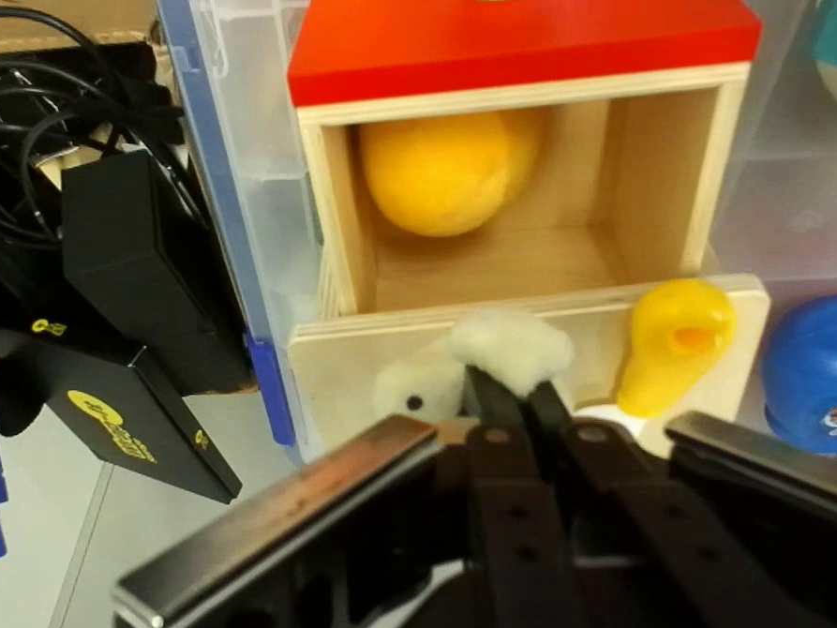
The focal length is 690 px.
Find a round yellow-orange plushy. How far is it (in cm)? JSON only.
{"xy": [448, 165], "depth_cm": 21.8}
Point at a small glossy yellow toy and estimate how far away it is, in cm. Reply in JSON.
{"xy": [685, 317], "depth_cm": 18.9}
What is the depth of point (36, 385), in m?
0.591
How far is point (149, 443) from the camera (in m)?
0.598
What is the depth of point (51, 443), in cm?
123.2
